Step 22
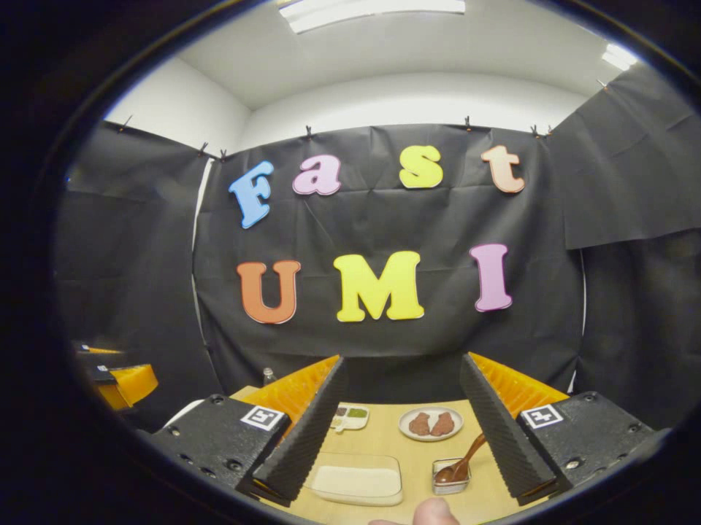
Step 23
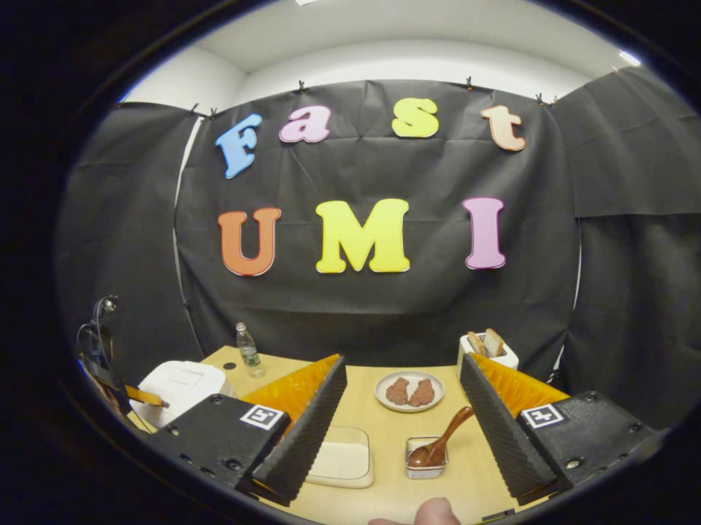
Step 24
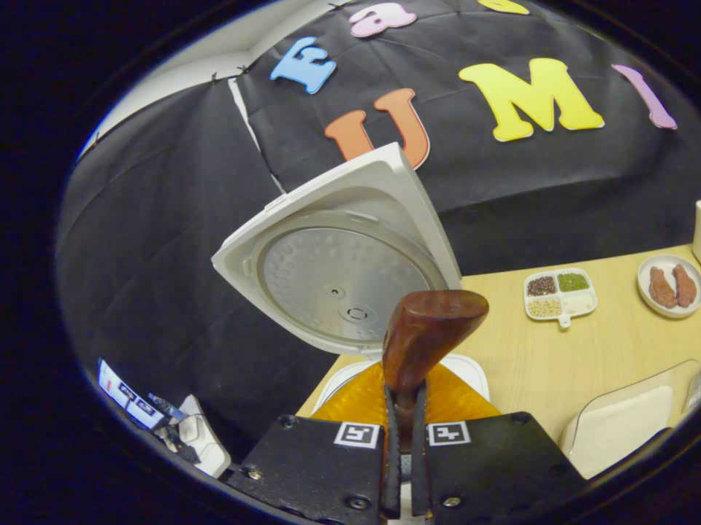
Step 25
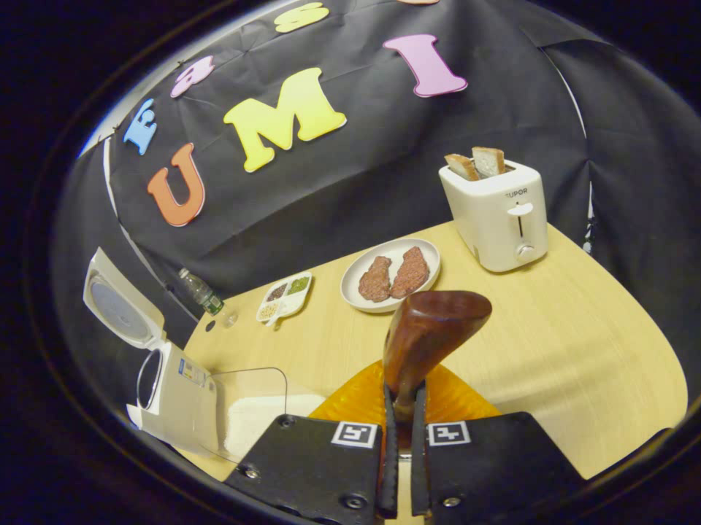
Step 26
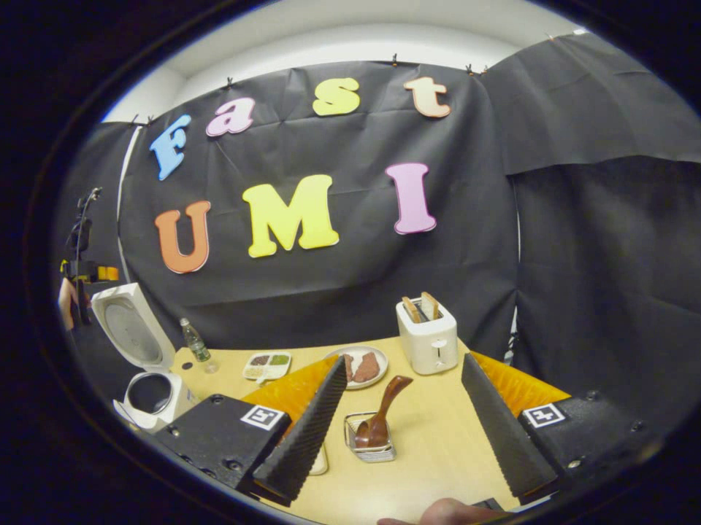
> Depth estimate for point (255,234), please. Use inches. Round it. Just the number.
35
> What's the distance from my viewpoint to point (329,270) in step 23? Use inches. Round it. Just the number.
37
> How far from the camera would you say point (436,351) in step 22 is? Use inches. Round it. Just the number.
34
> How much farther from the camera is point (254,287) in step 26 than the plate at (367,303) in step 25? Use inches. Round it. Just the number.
19
